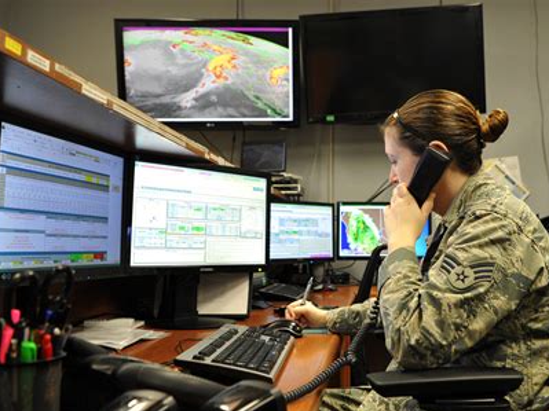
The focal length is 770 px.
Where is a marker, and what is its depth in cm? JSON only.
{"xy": [6, 342], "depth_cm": 116.8}
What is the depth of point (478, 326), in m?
1.618
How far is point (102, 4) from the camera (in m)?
4.500
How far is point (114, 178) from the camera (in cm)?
206.2
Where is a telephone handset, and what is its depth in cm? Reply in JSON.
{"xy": [428, 173], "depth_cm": 181.7}
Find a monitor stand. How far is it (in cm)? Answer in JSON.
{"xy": [180, 303], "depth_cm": 230.4}
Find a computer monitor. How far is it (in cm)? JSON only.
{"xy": [211, 70], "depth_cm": 405.3}
